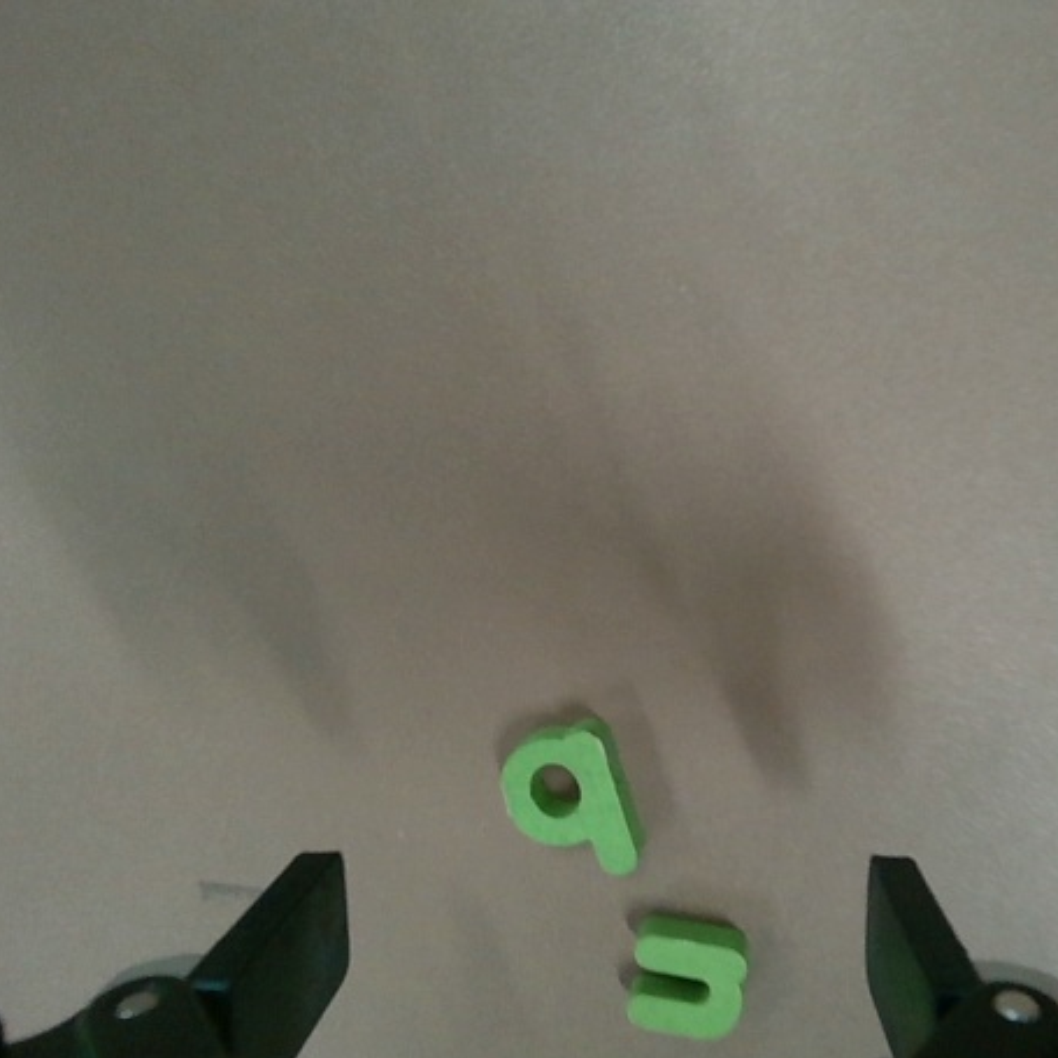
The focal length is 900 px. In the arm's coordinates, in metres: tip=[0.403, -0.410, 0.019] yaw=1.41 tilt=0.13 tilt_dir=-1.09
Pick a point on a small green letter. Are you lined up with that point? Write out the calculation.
Small green letter: at (596, 815)
Spot straight below the gripper: (622, 858)
Error right in the picture ≈ -0.005 m
Error up in the picture ≈ 0.009 m
Picture right, in the arm's axes = (cos(yaw), sin(yaw)) = (cos(1.41), sin(1.41)) = (0.160, 0.987)
Picture up, in the arm's axes = (-sin(yaw), cos(yaw)) = (-0.987, 0.160)
Move = error right × picture right + error up × picture up = -0.005 × (0.160, 0.987) + 0.009 × (-0.987, 0.160) = (-0.010, -0.003) m
Goal = tip + move = (0.403, -0.410) + (-0.010, -0.003) = (0.393, -0.413) m
Length of the move = √((-0.010)² + (-0.003)²) = 0.010 m
Lined up (within 0.02 m)? 0.010 < 0.02, so yes
